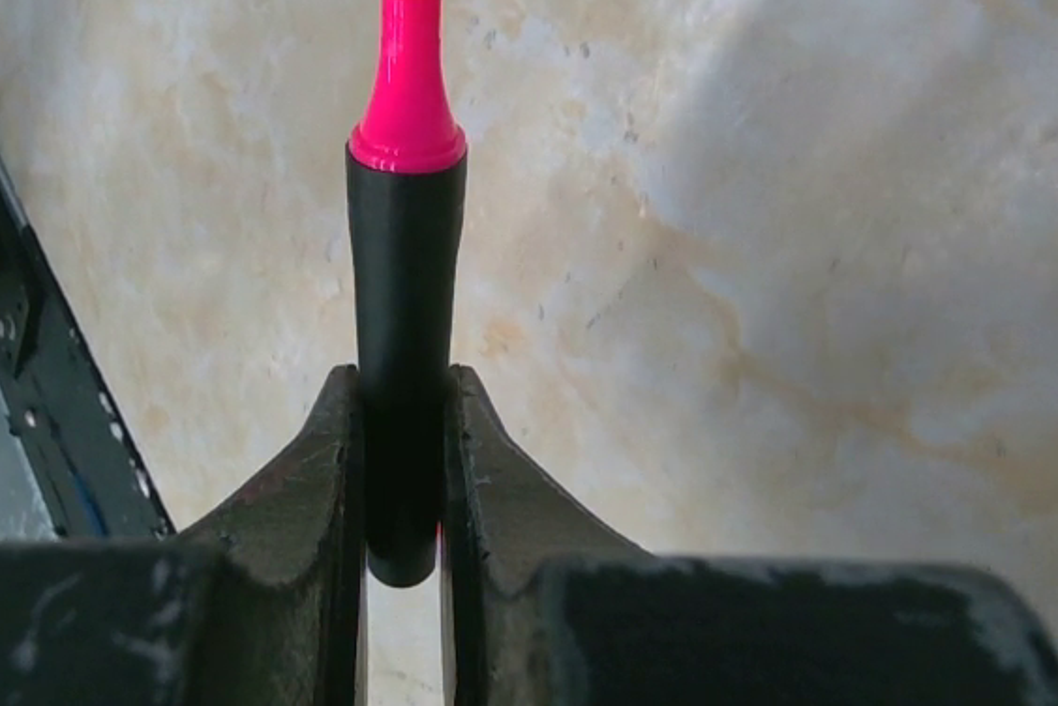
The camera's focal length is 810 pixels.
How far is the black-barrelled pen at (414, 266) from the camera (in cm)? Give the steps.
Actual size ≈ 1.4 cm
Edge pixels: (353, 266), (454, 266)
Apparent size = 454 − 353 = 101 px
Depth = focal length × actual size ÷ apparent size = 810 × 1.4 ÷ 101 = 11.2 cm
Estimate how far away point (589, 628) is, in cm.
3.2
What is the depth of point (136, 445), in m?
0.38
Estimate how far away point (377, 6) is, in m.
0.22
